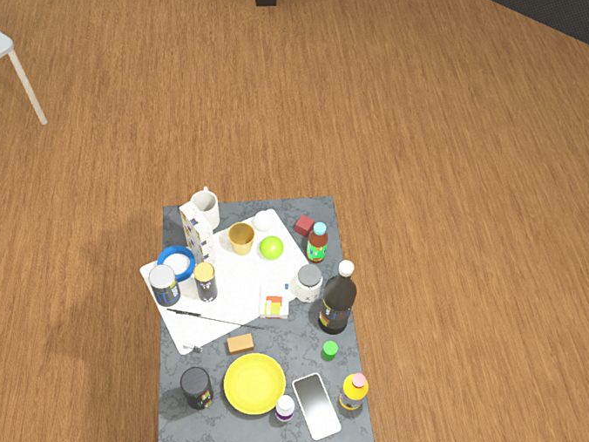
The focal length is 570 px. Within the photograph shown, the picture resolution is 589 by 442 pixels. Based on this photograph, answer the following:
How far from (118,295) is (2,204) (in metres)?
0.69

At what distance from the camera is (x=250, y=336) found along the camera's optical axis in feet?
4.72

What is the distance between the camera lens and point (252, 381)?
4.603 ft

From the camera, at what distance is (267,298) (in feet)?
4.91

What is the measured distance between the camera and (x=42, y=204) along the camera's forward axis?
240.6 cm

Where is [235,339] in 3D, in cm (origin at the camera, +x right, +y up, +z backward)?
(-14.7, -29.6, -143.4)

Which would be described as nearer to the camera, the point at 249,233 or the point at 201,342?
the point at 201,342

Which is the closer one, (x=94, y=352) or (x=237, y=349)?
(x=237, y=349)

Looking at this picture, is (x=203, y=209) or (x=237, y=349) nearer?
(x=237, y=349)

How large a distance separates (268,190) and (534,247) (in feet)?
3.74

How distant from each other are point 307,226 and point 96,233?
1.12 meters

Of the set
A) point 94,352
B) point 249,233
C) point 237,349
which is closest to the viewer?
point 237,349

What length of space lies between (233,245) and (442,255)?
1.13 m

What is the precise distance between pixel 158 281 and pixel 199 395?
300 mm

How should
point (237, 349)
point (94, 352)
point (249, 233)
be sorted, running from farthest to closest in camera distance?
1. point (94, 352)
2. point (249, 233)
3. point (237, 349)

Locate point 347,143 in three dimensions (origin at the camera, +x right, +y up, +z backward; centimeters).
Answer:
(24.4, 35.9, -265.9)

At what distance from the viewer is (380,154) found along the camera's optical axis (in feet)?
8.63

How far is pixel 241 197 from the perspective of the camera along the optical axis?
8.104 feet

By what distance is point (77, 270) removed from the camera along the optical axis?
7.376 ft

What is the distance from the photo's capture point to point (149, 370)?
6.730 feet

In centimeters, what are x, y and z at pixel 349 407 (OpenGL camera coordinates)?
(13.1, -44.2, -136.7)

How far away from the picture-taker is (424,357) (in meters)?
2.12

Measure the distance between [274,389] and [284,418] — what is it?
0.270ft
